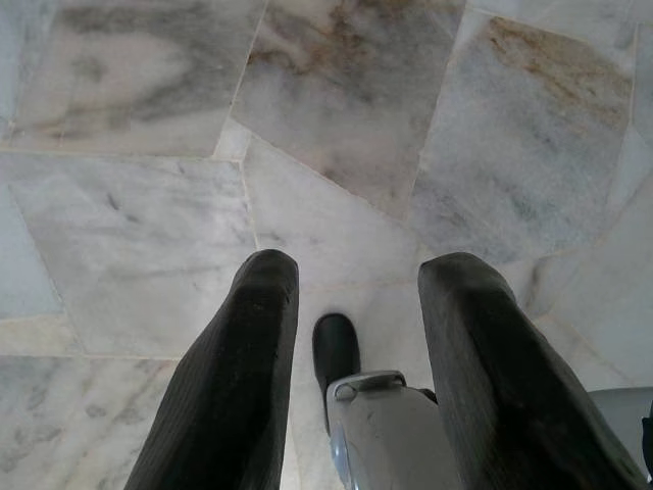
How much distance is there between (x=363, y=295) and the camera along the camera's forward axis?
0.65 meters

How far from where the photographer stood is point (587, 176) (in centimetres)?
67.5

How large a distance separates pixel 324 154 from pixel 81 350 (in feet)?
1.58

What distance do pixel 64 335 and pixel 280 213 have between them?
377 mm

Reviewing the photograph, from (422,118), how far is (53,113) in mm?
582

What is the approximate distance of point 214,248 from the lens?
64.1 centimetres

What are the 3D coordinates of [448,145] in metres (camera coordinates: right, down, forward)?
(0.187, -0.159, 0.664)

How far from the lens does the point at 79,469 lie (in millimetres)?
619

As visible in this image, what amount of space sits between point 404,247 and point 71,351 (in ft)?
1.75

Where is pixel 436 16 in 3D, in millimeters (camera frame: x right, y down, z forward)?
(171, -373, 677)

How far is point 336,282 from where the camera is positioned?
646 millimetres

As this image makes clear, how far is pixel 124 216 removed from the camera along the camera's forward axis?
25.19 inches

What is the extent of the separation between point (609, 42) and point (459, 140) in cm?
31.0

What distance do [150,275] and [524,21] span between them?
0.73 metres

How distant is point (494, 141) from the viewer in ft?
2.20

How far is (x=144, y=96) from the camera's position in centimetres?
65.0

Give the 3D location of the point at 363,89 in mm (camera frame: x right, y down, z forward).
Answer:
(51, -248, 663)

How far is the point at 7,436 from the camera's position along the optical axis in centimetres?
61.8
